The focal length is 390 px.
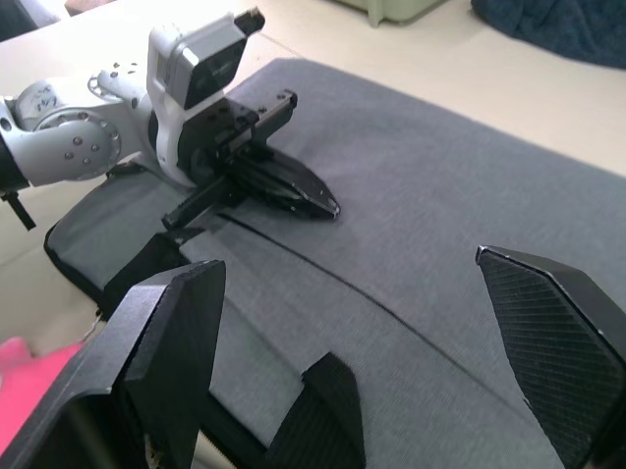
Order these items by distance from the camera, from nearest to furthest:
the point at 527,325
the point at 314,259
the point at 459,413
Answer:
the point at 527,325, the point at 459,413, the point at 314,259

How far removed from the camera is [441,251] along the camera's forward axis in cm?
24.3

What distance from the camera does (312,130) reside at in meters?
0.33

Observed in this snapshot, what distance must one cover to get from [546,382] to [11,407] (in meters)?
0.24

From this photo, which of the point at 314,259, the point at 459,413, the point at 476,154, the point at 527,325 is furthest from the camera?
the point at 476,154

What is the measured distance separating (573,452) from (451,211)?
0.21 meters

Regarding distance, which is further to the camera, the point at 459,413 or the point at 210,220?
the point at 210,220

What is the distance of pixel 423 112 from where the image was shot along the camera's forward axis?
0.35 m

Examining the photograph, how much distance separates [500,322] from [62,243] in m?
0.30

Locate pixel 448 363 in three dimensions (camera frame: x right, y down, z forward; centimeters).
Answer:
(7.0, 6.6, 19.6)

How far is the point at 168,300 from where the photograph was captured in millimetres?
70

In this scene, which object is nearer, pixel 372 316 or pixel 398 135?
pixel 372 316

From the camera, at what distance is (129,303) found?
6.9 centimetres

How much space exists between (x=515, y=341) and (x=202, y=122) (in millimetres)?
226

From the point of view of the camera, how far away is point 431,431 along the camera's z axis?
178 millimetres

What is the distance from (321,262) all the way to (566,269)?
16.8 centimetres

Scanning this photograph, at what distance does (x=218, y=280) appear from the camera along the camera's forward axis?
101 millimetres

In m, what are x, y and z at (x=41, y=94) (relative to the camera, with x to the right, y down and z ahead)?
(-0.186, -0.096, 0.260)

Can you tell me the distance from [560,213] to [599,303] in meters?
0.23

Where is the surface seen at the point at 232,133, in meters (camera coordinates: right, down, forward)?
(-0.054, -0.068, 0.257)

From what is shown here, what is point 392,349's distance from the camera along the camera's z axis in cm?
20.2

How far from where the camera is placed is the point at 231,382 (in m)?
0.20

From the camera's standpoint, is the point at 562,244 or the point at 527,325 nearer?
the point at 527,325
